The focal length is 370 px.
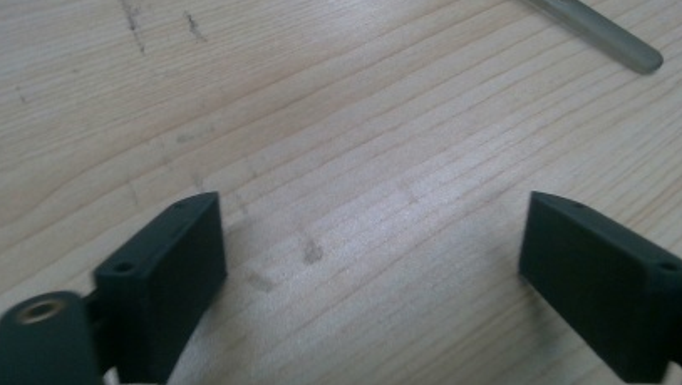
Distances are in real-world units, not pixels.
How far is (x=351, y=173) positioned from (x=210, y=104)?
0.183 feet

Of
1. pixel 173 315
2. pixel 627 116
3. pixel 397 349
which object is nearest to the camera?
pixel 173 315

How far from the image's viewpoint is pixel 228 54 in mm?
136

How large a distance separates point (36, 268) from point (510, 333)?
134 millimetres

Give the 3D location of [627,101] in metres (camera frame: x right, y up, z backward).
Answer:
(0.104, 0.033, -0.133)

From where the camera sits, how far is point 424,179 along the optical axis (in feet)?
0.386

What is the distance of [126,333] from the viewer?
60 millimetres

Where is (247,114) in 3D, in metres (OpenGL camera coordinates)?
(-0.033, 0.027, -0.126)

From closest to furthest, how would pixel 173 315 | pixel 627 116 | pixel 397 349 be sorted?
pixel 173 315 → pixel 397 349 → pixel 627 116

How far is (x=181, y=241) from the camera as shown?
0.070 metres

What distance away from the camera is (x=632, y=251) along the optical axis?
6.3 centimetres

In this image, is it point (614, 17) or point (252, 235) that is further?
point (614, 17)

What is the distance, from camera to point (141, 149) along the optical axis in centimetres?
11.9

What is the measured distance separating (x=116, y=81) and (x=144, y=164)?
39 millimetres

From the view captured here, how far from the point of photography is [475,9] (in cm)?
15.0

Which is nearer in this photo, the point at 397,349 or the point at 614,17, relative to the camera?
the point at 397,349

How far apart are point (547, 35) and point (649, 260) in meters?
0.116

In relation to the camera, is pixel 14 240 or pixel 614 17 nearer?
pixel 14 240

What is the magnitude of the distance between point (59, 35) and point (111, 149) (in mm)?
60

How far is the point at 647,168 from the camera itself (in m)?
0.122

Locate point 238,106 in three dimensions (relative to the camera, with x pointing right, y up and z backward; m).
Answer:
(-0.036, 0.030, -0.127)

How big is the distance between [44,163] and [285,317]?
9.3 centimetres

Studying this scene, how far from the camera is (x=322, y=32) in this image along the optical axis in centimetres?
14.2
